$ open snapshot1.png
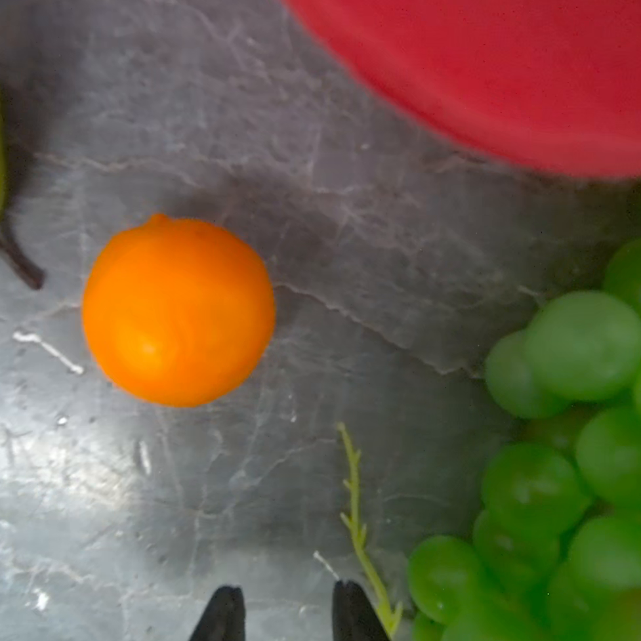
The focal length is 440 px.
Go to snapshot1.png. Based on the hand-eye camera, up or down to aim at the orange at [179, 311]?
up
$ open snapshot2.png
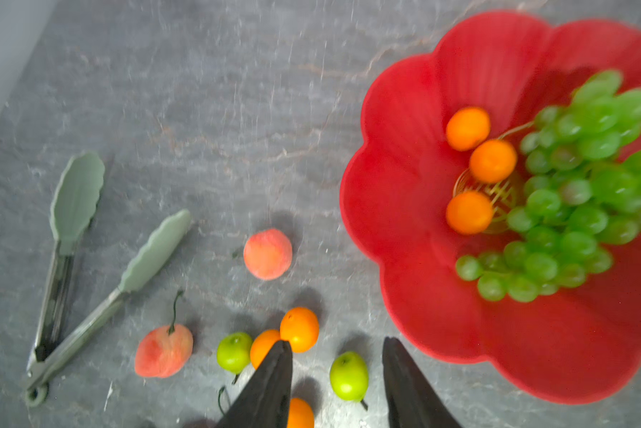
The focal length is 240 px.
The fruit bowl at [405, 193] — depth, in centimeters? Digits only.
22.0
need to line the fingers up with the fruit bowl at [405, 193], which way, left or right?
right
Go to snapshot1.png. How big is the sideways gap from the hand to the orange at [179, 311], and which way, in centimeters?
left: 1.5
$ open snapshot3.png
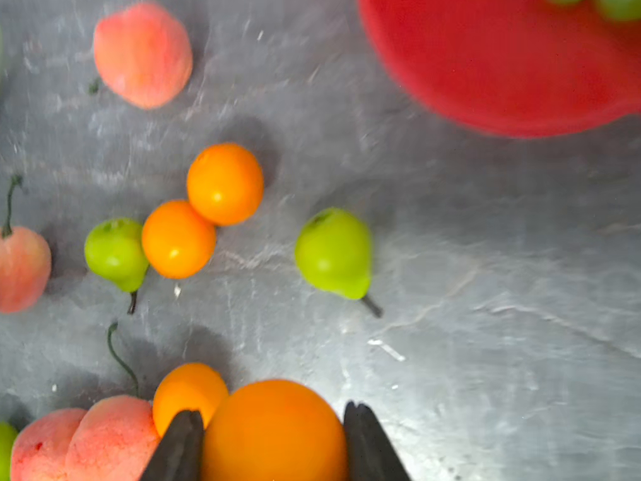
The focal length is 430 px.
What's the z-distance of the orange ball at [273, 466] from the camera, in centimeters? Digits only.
7.8
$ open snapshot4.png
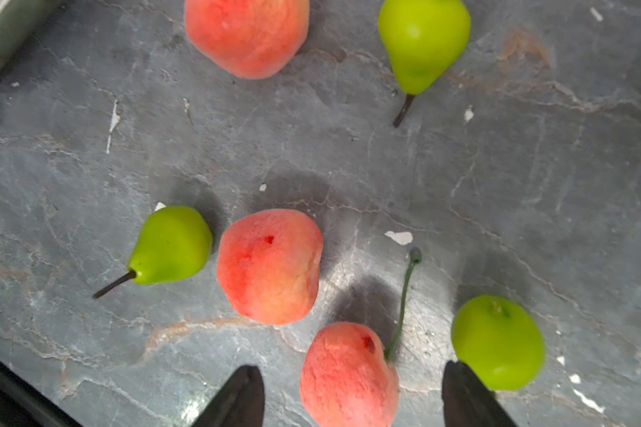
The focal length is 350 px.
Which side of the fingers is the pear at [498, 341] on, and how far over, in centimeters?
right: 5.2
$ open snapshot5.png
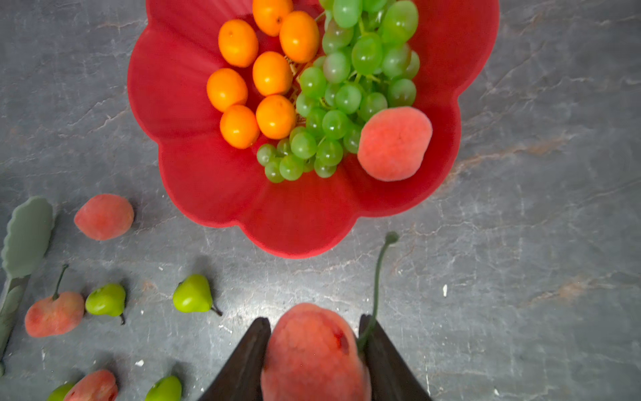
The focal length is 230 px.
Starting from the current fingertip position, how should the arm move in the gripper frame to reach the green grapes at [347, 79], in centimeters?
right: 2.6, then up: 8.7, then forward: 11.7
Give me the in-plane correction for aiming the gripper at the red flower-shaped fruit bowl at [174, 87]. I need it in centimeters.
left: 11.7, then up: 8.1
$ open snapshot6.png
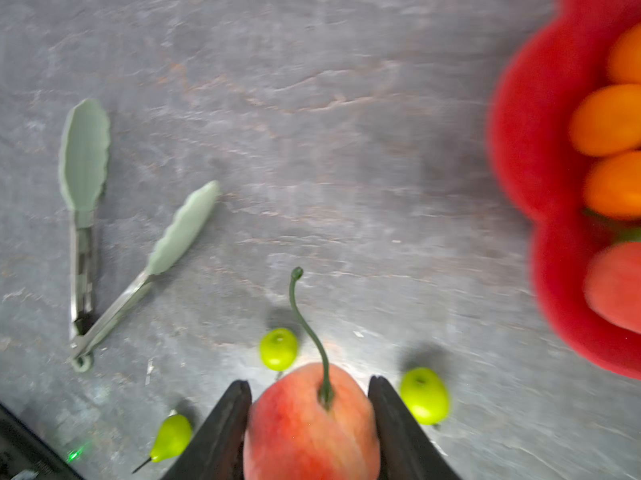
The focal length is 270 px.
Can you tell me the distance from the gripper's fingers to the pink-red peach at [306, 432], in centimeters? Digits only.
2.5
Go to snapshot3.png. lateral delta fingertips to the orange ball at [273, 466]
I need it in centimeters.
right: 0.1
